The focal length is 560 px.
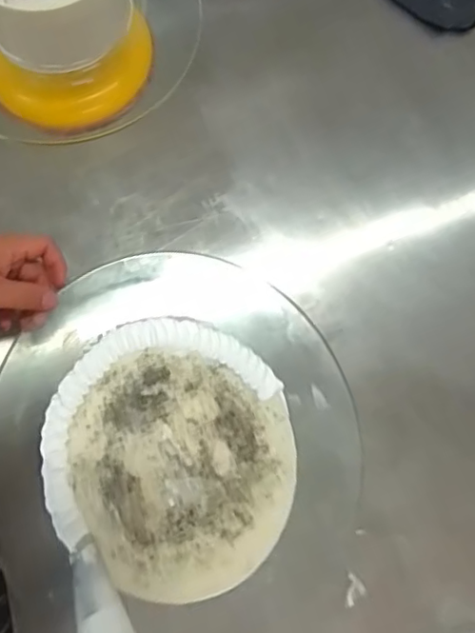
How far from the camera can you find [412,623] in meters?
0.59

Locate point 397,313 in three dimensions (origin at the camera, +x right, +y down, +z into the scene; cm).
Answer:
(15.4, -1.7, 61.5)

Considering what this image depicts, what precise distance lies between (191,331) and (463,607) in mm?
371

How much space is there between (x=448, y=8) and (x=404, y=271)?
1.060 ft

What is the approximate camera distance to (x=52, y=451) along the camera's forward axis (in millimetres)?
365

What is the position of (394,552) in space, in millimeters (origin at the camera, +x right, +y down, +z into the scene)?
(125, 182, 593)

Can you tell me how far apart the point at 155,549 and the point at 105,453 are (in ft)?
0.19

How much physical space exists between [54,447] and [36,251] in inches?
6.66

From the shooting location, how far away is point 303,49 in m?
0.64

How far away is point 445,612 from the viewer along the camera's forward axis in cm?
59.6

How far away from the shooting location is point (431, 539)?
60.1 centimetres

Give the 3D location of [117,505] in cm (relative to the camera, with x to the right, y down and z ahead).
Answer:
(-7.5, 10.2, 37.0)

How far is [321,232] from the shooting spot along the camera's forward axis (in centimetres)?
61.5

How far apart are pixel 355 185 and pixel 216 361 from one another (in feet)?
1.08

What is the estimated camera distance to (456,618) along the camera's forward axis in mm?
598

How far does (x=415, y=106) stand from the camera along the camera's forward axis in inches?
26.64

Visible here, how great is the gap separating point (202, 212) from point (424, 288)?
0.23m

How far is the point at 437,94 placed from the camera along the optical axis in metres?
0.69
